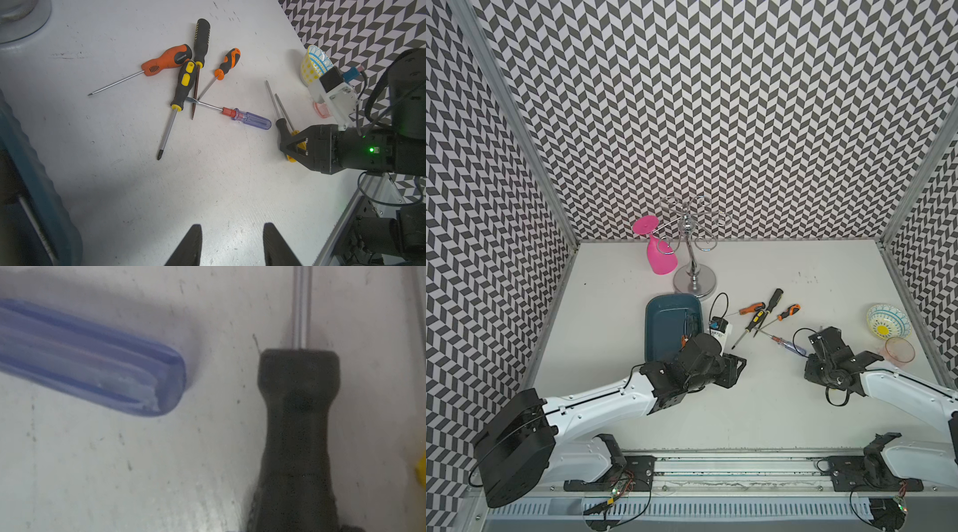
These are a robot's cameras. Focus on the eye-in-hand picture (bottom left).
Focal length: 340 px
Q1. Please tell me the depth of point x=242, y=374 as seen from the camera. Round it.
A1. 4 in

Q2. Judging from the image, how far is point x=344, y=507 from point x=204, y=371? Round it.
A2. 2 in

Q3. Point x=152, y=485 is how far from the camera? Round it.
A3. 4 in

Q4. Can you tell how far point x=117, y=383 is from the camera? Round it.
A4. 4 in

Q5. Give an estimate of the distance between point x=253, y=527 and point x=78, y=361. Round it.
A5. 2 in

